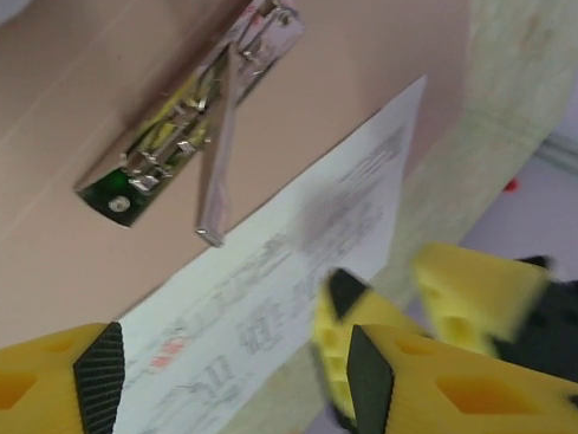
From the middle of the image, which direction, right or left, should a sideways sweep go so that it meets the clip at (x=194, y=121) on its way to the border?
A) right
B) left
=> B) left
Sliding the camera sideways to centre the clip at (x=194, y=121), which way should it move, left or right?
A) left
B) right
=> A) left
